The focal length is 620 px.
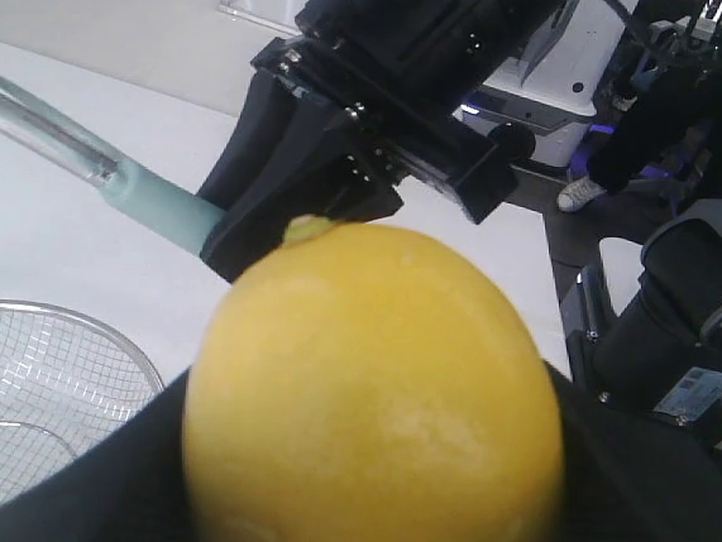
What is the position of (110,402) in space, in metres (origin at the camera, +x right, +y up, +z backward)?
(-0.146, -0.076, -0.371)

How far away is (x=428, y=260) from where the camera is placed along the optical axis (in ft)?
0.29

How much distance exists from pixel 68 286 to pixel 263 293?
0.46 meters

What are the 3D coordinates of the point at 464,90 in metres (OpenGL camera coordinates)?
(0.036, 0.063, -0.214)

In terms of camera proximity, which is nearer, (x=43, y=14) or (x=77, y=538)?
(x=77, y=538)

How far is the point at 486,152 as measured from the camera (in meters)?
0.20

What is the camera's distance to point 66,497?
74mm

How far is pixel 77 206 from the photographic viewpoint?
56.2 cm

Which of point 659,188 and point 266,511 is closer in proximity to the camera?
point 266,511

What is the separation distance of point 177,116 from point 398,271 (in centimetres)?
69.2

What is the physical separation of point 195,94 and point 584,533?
0.79m

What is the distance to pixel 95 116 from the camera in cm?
67.8

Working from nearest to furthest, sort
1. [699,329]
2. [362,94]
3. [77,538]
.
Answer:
[77,538]
[362,94]
[699,329]

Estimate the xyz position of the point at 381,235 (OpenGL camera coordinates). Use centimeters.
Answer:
(0.3, 0.5, -9.2)

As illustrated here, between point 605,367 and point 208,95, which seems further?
point 208,95

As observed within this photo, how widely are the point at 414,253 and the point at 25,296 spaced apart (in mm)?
463

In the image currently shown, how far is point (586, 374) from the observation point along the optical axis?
54.9 cm

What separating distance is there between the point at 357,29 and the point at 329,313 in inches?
5.84

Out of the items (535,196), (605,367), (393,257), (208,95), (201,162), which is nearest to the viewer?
(393,257)

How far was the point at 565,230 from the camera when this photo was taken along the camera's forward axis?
1.99 m

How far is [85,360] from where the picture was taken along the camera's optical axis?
14.73 inches

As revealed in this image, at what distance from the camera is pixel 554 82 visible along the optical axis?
193.3cm
